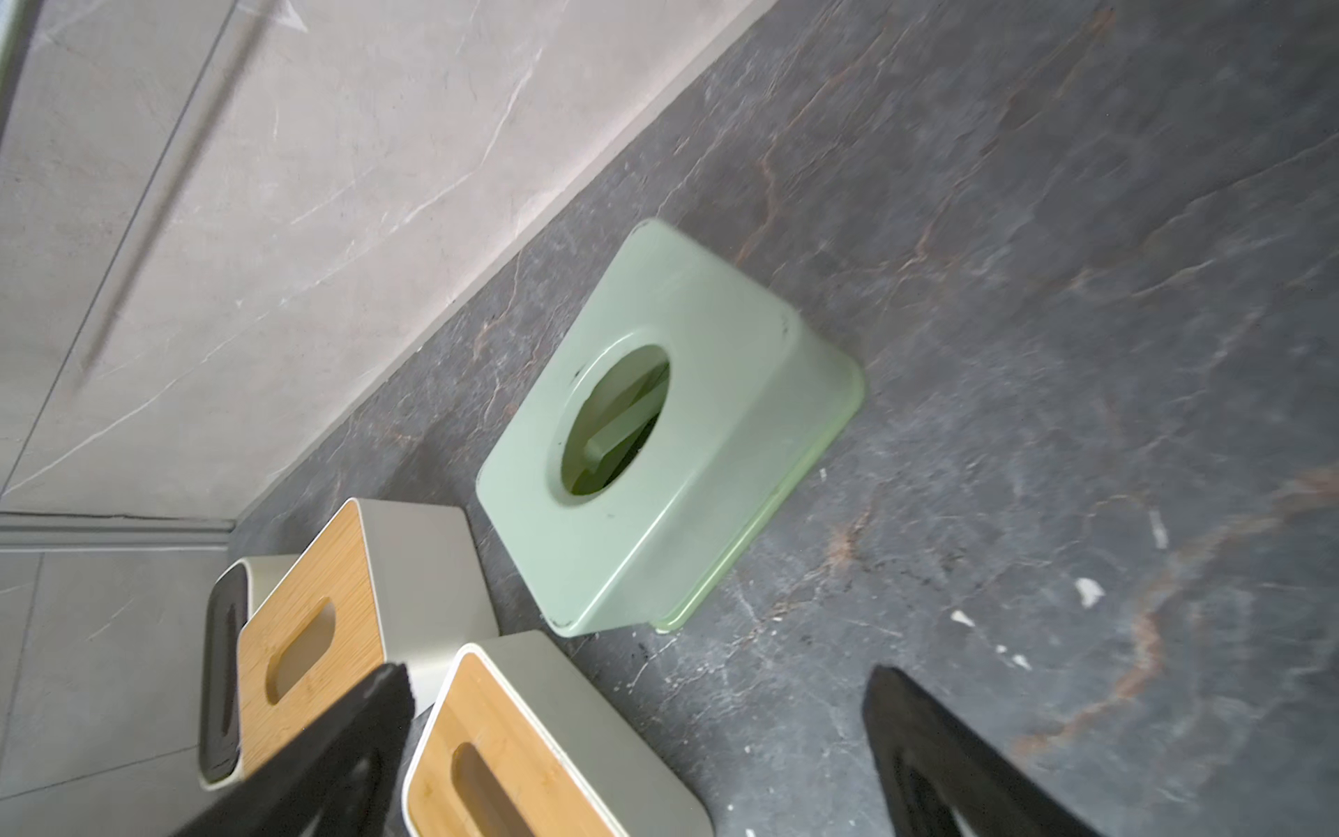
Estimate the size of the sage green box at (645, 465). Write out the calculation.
Actual size ≈ 17.0 cm
Edges: (544, 614), (765, 289)
Apparent size = √((765 - 544)² + (614 - 289)²) = 393 px
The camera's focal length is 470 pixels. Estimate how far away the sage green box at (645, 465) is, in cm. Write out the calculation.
Depth = focal length × actual size / apparent size = 470 × 17.0 / 393 = 20.3 cm
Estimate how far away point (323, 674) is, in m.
0.32
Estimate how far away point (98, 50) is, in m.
0.27
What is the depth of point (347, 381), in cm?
56.5
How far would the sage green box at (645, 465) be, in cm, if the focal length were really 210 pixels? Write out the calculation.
Depth = focal length × actual size / apparent size = 210 × 17.0 / 393 = 9.1 cm
